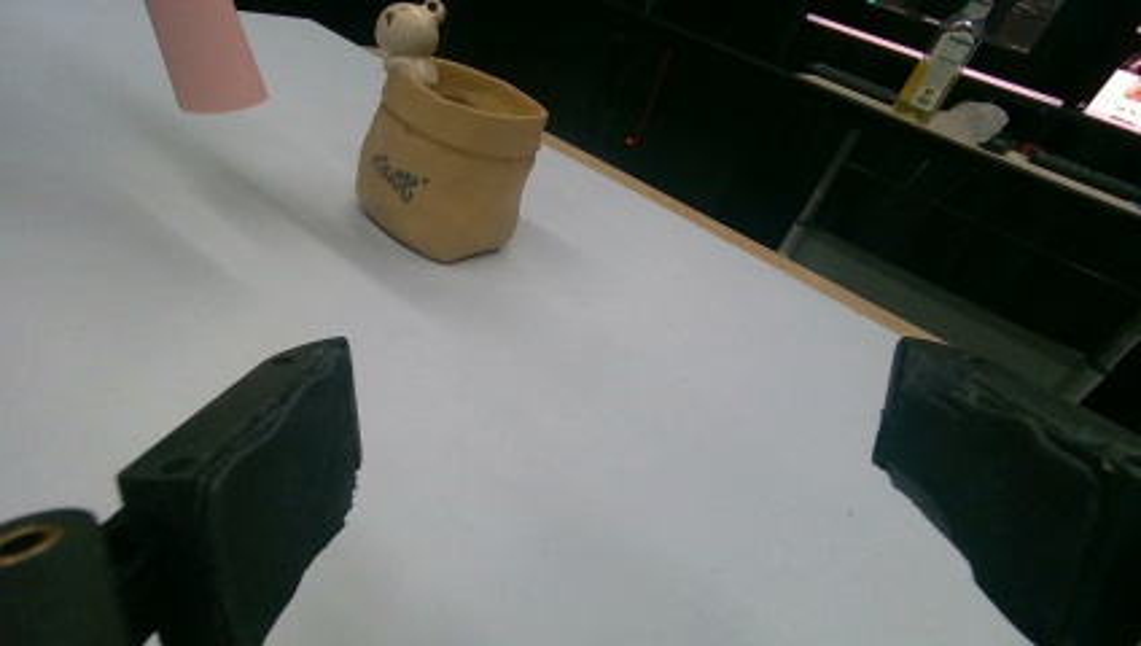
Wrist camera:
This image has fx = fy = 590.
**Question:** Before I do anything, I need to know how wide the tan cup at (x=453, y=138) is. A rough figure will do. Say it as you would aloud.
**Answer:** Eight centimetres.

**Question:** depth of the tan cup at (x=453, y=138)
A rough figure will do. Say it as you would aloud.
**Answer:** Twenty-five centimetres.

